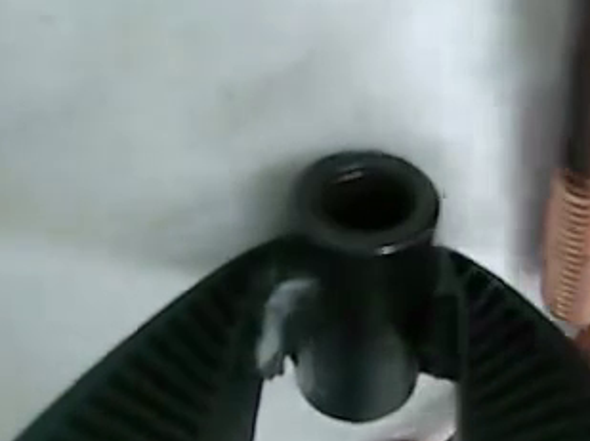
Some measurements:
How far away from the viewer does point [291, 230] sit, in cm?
The camera is 12.2 cm from point [291, 230].

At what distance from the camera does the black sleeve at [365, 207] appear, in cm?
Maybe 11.7 cm.

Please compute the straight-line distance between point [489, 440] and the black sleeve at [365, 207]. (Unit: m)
It's about 0.037 m.

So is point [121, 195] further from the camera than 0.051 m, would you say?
Yes

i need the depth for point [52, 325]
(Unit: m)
It's about 0.136 m away.

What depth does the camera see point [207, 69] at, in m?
The depth is 0.107 m.

